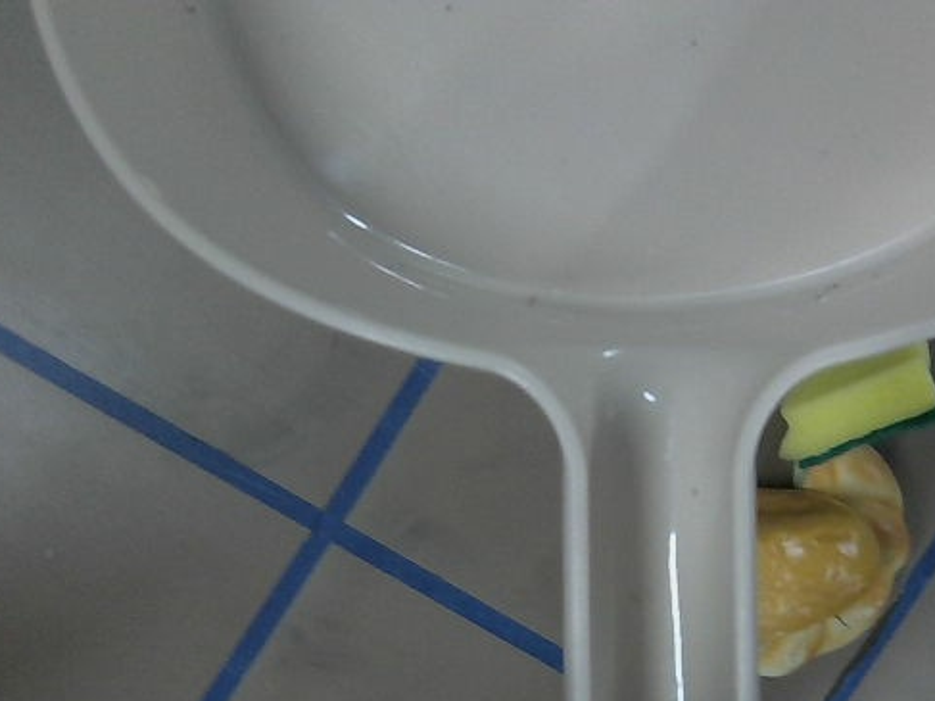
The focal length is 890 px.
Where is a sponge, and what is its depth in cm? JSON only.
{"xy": [859, 402], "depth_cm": 34.1}
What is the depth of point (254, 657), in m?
0.38
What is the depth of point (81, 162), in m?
0.34
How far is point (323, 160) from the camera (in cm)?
17.9
